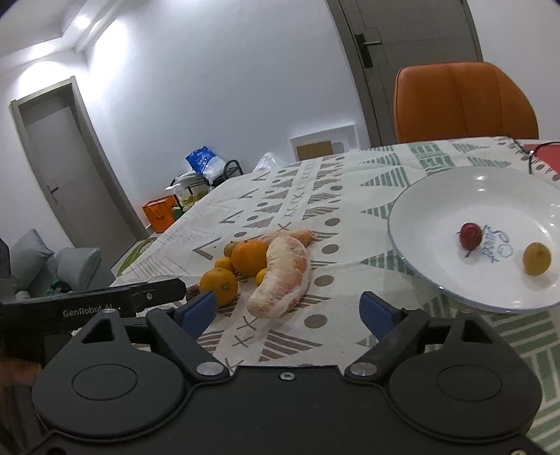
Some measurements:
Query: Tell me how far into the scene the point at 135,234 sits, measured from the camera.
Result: approx. 2.53 m
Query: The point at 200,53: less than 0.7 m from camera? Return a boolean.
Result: false
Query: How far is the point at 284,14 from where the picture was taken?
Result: approx. 1.21 m
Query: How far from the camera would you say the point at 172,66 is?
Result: approx. 1.59 m
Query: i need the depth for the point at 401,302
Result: approx. 0.18 m
